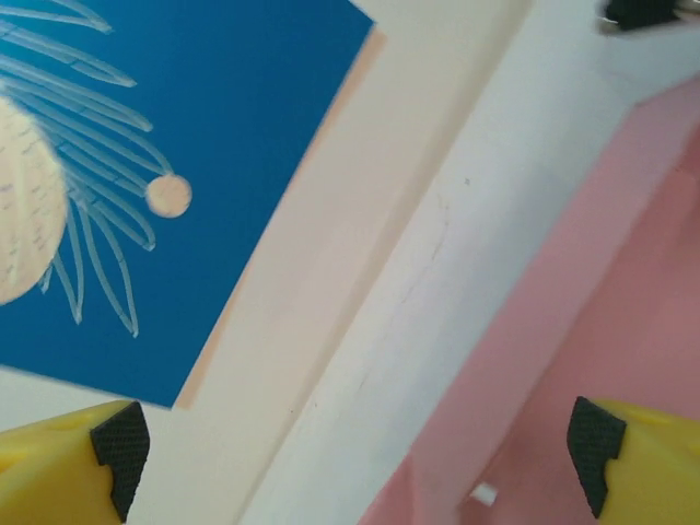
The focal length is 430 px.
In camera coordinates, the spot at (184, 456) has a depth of 0.44 meters.
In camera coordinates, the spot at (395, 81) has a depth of 0.41 meters.
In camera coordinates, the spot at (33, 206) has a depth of 0.33 meters.
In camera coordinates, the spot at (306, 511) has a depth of 0.39 meters.
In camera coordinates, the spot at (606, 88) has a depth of 0.31 meters.
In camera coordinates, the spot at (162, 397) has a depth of 0.41 meters.
